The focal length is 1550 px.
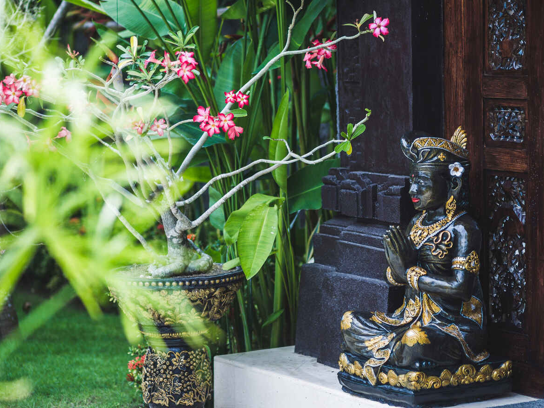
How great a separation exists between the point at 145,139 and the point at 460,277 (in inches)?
65.5

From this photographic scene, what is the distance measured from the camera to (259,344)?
27.6ft

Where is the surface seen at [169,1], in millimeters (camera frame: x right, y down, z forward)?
(-527, -1045, 7996)

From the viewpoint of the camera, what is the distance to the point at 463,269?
5.75 meters

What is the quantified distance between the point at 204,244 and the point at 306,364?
13.8 ft

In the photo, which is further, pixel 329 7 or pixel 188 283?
pixel 329 7

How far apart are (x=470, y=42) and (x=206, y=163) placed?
232 inches

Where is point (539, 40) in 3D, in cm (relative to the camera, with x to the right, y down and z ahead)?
(103, -63, 599)

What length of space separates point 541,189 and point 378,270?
0.95m

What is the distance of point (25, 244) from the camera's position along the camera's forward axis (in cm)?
988

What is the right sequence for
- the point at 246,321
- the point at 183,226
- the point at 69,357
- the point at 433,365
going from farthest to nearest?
the point at 69,357 → the point at 246,321 → the point at 183,226 → the point at 433,365

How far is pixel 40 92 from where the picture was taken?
6574mm

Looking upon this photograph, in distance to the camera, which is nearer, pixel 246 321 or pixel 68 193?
pixel 246 321

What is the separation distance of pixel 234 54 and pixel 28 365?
108 inches

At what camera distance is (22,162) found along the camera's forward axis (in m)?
8.62

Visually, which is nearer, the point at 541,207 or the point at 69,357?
the point at 541,207

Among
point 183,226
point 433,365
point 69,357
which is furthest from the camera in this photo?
point 69,357

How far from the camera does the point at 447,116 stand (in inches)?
262

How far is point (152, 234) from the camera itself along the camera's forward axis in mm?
11790

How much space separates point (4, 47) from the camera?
333 inches

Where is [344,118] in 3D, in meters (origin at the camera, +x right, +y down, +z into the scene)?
(0.34, -0.40, 7.30)

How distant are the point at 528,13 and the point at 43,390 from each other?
398 cm

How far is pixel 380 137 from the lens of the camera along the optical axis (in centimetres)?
689
